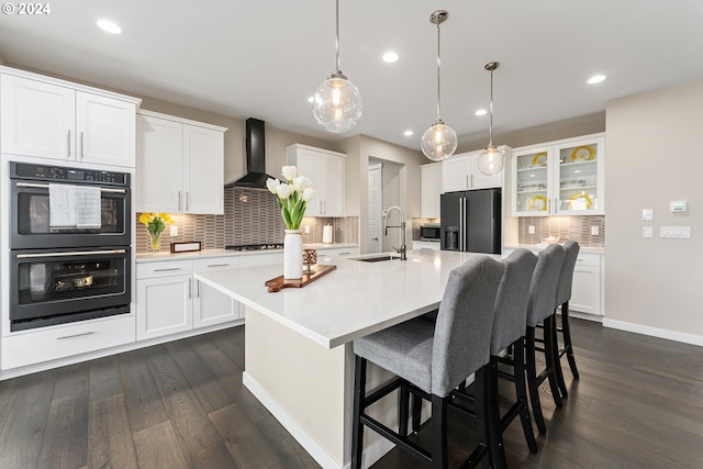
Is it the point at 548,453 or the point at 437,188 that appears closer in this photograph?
the point at 548,453

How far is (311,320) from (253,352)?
1401 mm

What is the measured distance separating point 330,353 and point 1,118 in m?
3.02

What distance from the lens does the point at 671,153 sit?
3.07m

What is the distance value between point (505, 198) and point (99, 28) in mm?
4850

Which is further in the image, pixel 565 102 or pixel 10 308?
pixel 565 102

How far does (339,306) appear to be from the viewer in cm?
115

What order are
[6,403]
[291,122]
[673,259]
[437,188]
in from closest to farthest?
[6,403], [673,259], [291,122], [437,188]

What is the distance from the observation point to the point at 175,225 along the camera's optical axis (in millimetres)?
3553

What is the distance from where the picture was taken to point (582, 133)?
4145 mm

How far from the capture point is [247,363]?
86.7 inches

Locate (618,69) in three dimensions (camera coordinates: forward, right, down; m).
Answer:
(2.75, 2.49, -1.53)

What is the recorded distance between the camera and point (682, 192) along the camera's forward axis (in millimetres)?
3020

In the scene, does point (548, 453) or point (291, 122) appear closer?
point (548, 453)

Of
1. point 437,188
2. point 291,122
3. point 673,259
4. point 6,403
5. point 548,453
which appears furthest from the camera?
point 437,188

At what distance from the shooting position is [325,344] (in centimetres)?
84

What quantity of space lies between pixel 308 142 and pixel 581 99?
12.0 feet

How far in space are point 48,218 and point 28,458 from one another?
1.76 meters

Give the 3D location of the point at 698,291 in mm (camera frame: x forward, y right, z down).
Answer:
(2953, 3468, 572)

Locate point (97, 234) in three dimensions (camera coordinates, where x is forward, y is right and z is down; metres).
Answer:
(2.60, -2.24, 0.00)

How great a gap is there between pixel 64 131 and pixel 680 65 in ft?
17.8

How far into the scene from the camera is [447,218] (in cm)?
492

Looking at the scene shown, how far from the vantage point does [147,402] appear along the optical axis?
2002 millimetres
